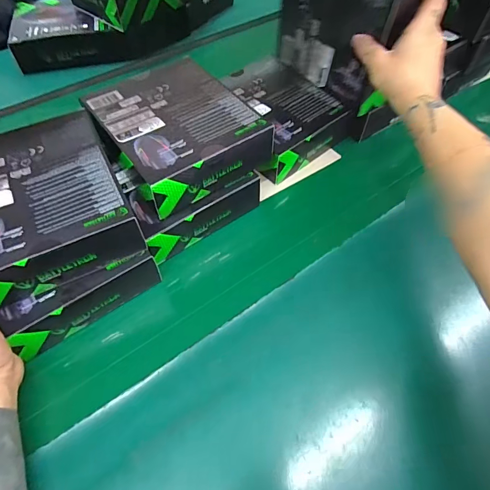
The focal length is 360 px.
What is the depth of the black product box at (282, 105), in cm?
53.7
